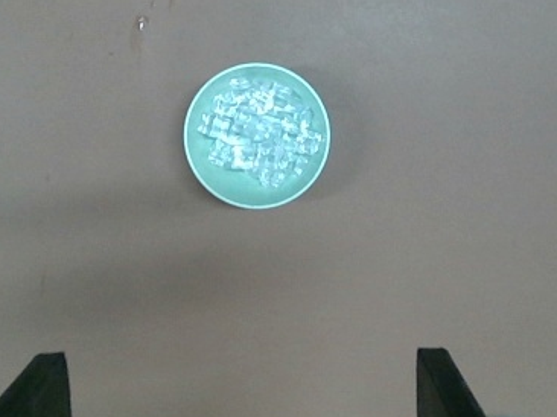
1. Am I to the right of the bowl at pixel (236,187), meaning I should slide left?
yes
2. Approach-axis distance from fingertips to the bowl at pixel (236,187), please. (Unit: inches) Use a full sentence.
Projected onto the approach axis, the distance from the fingertips to the bowl at pixel (236,187) comes to 16.2 in.
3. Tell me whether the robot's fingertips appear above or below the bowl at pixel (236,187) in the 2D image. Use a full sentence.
The robot's fingertips appear below the bowl at pixel (236,187) in the 2D image.
